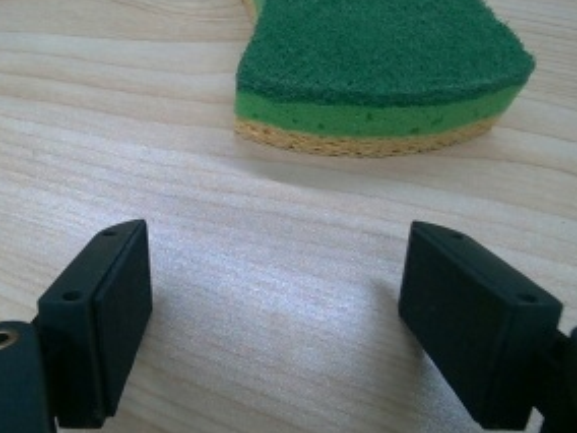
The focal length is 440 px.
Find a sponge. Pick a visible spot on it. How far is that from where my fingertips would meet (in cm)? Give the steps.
Where the fingertips would meet: pixel (276, 263), depth ≈ 11.2 cm
Sponge: pixel (378, 72), depth ≈ 11.1 cm
Ahead = object depth − fingertip depth = 11.1 − 11.2 = -0.1 cm
Right of the fingertips ≈ 2.6 cm
Down from the fingertips ≈ -4.8 cm
Distance = √(ahead² + right² + down²) = √((-0.1)² + 2.6² + (-4.8)²) = 5.5 cm
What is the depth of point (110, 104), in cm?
14.1
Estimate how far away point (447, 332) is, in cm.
7.7
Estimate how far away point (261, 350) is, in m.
0.10
